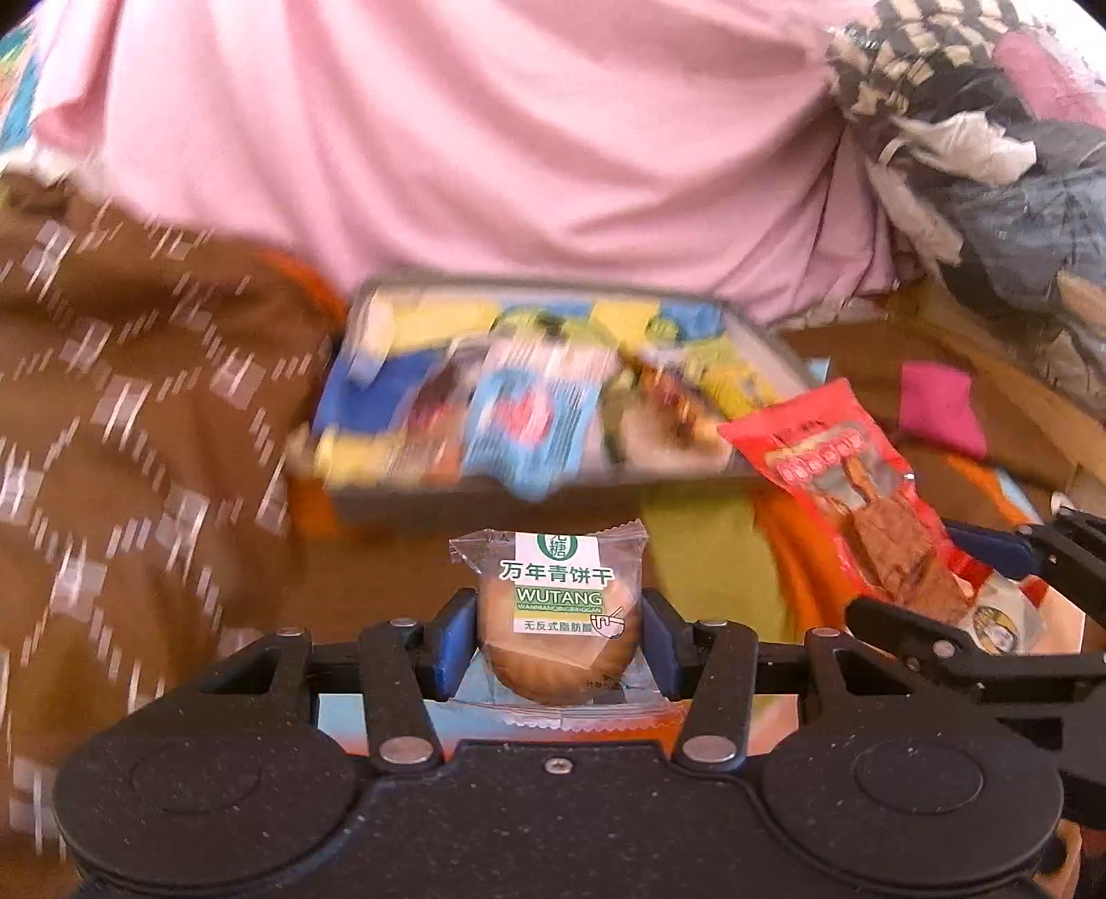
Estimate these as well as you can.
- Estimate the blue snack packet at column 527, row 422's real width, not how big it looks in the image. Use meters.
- 0.063 meters.
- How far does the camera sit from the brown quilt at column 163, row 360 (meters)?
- 0.208 meters.
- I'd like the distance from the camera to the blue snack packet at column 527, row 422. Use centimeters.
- 25.8 centimeters.
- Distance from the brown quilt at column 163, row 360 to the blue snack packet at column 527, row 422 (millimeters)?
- 201 millimeters.
